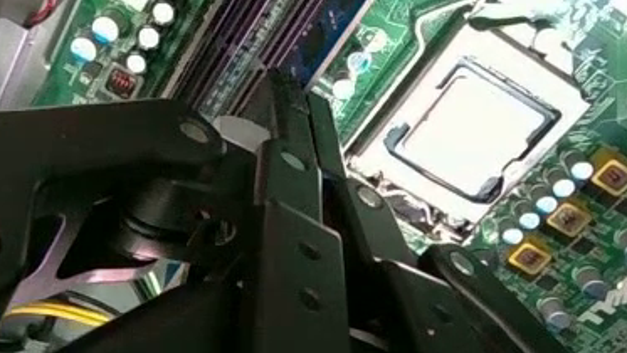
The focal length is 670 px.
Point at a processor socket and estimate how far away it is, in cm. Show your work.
Location: (484, 106)
Endpoints: (403, 189), (537, 54)
Size in pixels = sqrt((537 - 403)**2 + (189 - 54)**2) = 190 px
Real size ~ 5.5 cm
Distance = focal length * real size / size in pixels = 670 * 5.5 / 190 = 19.4 cm
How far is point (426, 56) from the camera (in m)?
0.192
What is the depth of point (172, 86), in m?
0.191
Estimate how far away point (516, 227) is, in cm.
21.1
